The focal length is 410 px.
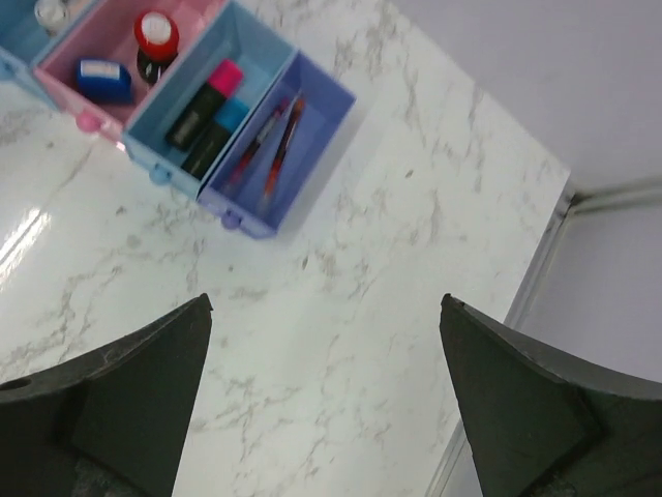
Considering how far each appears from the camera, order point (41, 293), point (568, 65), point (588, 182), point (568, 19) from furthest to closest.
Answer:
1. point (588, 182)
2. point (568, 65)
3. point (568, 19)
4. point (41, 293)

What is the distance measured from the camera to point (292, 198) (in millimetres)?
390

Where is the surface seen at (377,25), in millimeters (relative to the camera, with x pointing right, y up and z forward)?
(60, 280, 504)

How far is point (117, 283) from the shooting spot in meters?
0.385

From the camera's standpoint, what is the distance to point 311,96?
0.439 meters

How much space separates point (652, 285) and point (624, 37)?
280mm

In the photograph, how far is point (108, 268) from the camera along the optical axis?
38.3cm

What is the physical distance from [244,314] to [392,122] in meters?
0.291

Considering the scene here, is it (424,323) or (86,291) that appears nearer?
(86,291)

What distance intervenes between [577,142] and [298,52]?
41.1cm

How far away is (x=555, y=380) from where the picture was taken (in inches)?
2.89

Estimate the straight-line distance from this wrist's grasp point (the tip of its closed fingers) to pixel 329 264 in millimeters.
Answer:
312

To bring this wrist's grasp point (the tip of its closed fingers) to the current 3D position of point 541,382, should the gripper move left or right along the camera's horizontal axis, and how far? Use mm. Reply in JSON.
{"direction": "right", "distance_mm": 43}

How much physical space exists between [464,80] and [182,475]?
1.900 feet

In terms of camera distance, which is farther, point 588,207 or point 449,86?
point 588,207

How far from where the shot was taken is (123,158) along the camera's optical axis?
0.393 meters

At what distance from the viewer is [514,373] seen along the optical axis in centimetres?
8.9

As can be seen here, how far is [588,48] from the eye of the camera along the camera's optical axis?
435 mm

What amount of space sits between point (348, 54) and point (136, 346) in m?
0.472

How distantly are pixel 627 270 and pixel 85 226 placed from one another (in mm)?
628

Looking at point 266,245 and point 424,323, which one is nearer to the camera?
point 266,245

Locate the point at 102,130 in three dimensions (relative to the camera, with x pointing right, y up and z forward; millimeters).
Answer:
(-207, 108, 367)

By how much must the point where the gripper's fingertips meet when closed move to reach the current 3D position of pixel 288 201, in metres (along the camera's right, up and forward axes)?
(-0.039, 0.068, 0.252)

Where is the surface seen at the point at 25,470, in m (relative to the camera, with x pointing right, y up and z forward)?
(-0.046, -0.034, 0.061)

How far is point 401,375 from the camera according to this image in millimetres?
484

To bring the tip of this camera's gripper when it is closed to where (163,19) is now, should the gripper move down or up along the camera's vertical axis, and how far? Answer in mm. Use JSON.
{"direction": "up", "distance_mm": 214}

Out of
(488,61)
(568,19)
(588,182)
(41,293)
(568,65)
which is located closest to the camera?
(41,293)
